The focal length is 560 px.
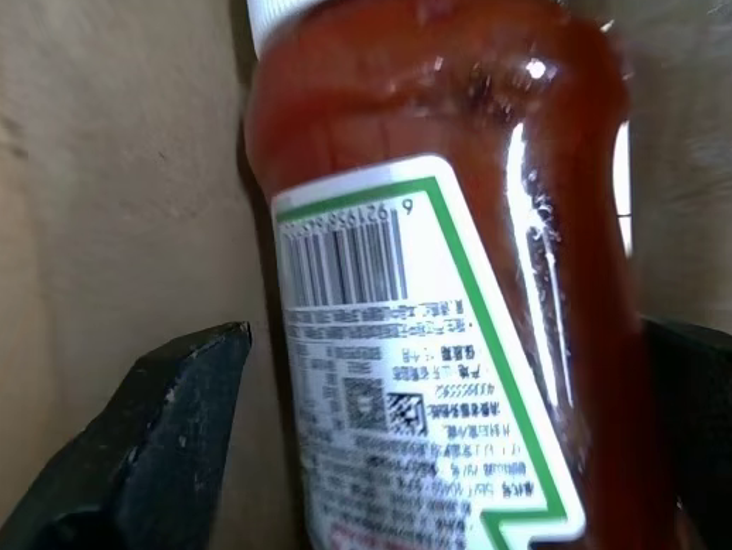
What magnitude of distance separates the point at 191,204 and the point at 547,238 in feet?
0.227

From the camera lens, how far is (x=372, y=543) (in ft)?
0.250

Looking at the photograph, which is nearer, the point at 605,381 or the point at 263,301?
the point at 605,381

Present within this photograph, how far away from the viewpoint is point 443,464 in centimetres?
7.2

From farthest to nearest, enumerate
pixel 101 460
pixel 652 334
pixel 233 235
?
pixel 233 235, pixel 652 334, pixel 101 460

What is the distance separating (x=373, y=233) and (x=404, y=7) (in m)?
0.030

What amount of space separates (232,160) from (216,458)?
0.061 metres

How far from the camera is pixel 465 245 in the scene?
0.238 ft

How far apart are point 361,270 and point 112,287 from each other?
0.169 ft

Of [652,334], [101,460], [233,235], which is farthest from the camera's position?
[233,235]

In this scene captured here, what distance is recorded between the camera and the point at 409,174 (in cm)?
7.3

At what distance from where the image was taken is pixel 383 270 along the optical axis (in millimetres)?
74

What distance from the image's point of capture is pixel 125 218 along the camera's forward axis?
103 mm

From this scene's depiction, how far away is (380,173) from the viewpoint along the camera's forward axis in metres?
0.074

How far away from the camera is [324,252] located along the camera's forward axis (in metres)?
0.079

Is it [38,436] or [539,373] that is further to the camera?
[38,436]

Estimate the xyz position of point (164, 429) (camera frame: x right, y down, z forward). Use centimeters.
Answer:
(-2.4, 1.8, 6.7)

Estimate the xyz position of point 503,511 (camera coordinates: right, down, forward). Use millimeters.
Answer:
(18, 30, 70)

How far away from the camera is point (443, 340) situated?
2.85 inches

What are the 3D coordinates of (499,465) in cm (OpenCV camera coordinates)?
(1.7, 2.4, 7.0)

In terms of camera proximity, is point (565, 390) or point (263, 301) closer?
point (565, 390)

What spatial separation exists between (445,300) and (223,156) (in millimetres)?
63

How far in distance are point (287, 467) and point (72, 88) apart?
0.079 m
